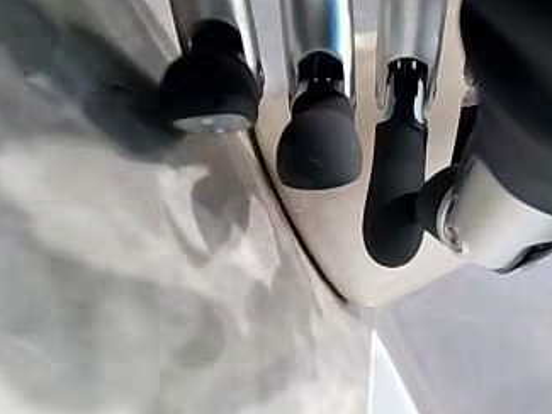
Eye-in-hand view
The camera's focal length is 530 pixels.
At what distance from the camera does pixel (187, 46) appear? 4.7 inches.
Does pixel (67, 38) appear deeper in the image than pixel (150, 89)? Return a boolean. False
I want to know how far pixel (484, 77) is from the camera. 2.5 inches.
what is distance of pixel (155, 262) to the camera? 3.3 inches.
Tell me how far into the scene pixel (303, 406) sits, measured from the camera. 4.6 inches.
